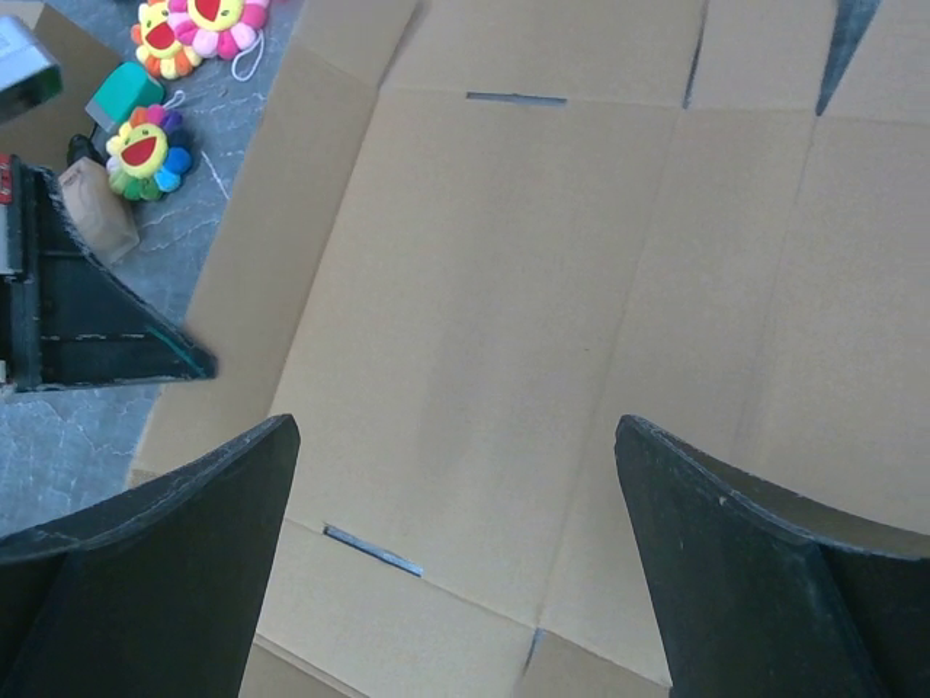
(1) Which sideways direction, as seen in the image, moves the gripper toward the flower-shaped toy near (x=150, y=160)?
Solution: left
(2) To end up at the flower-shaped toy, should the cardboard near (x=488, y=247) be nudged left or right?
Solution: left
